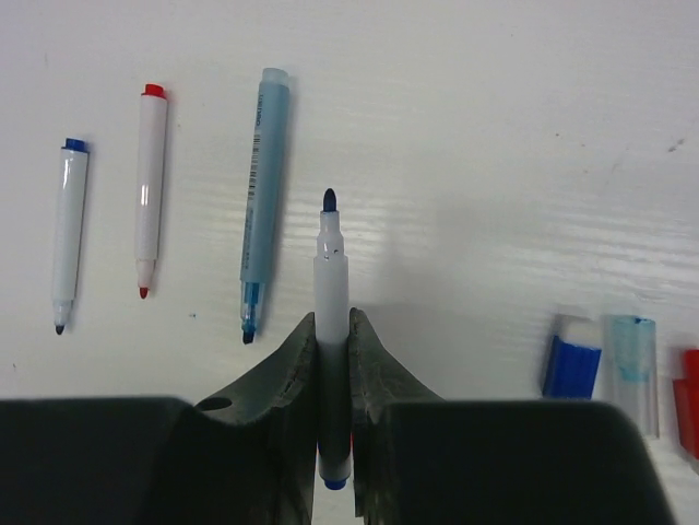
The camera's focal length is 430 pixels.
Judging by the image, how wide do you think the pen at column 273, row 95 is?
1.1cm
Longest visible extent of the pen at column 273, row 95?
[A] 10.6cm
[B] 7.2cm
A
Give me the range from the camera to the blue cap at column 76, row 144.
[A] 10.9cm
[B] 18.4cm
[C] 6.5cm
B
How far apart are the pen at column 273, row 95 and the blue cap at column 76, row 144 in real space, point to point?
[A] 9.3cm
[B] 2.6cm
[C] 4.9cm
A
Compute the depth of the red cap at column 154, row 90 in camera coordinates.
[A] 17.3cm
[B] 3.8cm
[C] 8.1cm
A
